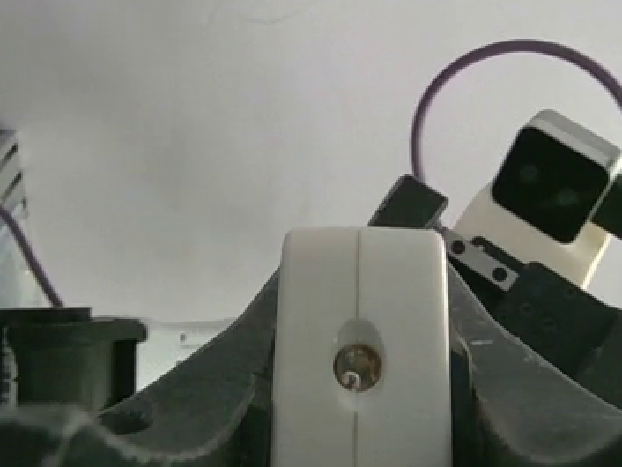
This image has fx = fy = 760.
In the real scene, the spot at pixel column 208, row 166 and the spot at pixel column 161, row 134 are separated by 5.5 centimetres, point to point.
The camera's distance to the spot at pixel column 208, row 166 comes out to 76.2 centimetres.
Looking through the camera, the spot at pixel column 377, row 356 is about 8.8 centimetres away.
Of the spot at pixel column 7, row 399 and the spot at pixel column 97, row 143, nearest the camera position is the spot at pixel column 7, row 399.
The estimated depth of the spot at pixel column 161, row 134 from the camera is 74.4 centimetres.
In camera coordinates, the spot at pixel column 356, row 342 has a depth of 8.9 centimetres.
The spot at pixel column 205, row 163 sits 76.1 centimetres from the camera.
